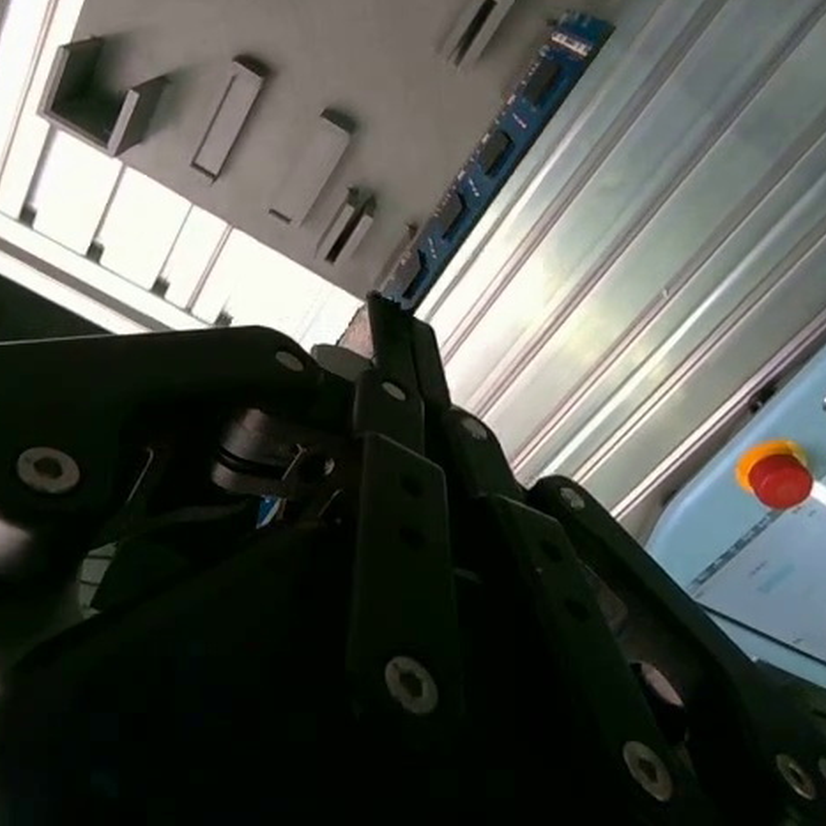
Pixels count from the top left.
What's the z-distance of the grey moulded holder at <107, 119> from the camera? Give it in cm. 33.1
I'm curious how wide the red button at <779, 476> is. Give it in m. 0.031
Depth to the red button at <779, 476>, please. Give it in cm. 36.8
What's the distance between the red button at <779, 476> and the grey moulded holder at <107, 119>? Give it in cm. 38.7
